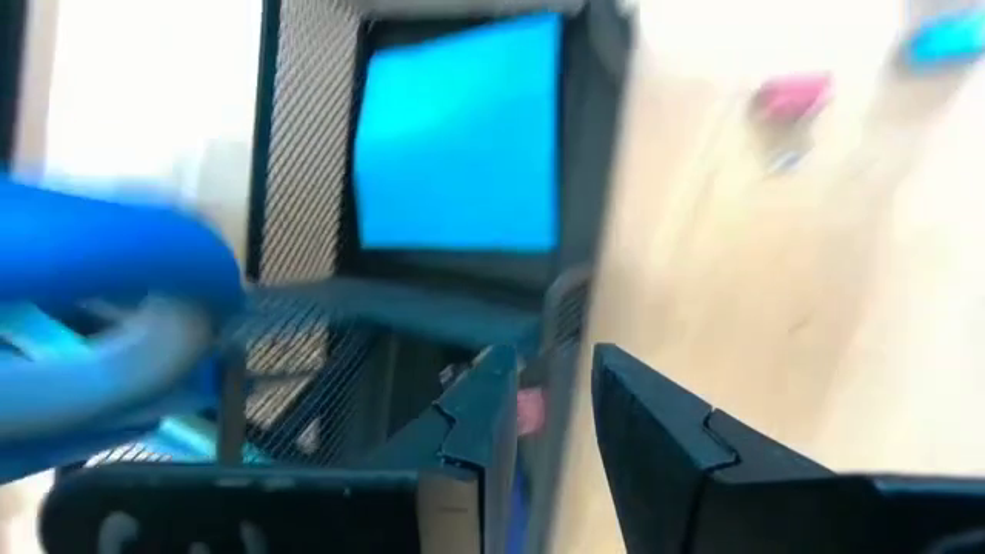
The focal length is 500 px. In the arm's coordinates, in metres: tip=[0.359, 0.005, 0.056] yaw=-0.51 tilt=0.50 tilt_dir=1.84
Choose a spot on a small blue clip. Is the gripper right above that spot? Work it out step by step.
Small blue clip: pixel (945, 43)
Where the gripper would land: (593, 339)
Error right in the image ≈ 0.092 m
Error up in the image ≈ 0.080 m
Image right, in the arm's axes = (cos(yaw), sin(yaw)) = (cos(-0.51), sin(-0.51)) = (0.873, -0.488)
Image up, in the arm's axes = (-sin(yaw), cos(yaw)) = (0.488, 0.873)
Move = error right × image right + error up × image up = 0.092 × (0.873, -0.488) + 0.080 × (0.488, 0.873) = (0.119, 0.025) m
Target = tip + move = (0.359, 0.005) + (0.119, 0.025) = (0.478, 0.030) m
Length of the move = √(0.119² + 0.025²) = 0.122 m
Lined up (within 0.02 m)? 0.122 ≥ 0.02, so no
